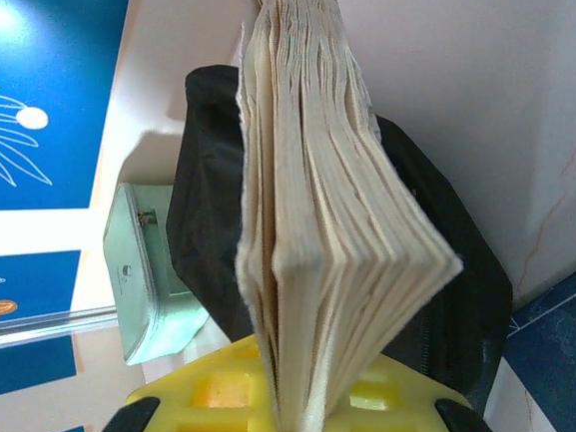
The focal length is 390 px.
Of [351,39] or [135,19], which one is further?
[135,19]

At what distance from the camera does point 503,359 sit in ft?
0.80

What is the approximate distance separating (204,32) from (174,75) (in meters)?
0.07

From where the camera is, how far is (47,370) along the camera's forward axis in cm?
85.2

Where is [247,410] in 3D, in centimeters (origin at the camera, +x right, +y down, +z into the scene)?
(-0.6, 3.1, 6.2)

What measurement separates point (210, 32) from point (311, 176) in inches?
20.82

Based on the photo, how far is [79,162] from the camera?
1.985ft

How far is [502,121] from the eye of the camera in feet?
0.79

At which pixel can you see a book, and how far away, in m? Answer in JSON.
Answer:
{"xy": [323, 223], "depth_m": 0.056}

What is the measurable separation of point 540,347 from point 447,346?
2.43 inches

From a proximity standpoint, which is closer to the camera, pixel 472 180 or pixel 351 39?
pixel 472 180

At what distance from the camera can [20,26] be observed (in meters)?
0.43

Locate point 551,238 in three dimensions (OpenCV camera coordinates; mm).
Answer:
(150, 13, 220)

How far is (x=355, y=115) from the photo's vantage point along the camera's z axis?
71 millimetres

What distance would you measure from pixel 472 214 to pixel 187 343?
0.54 m

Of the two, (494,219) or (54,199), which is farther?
(54,199)

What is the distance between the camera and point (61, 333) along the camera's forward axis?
907 millimetres

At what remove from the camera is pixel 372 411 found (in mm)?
60
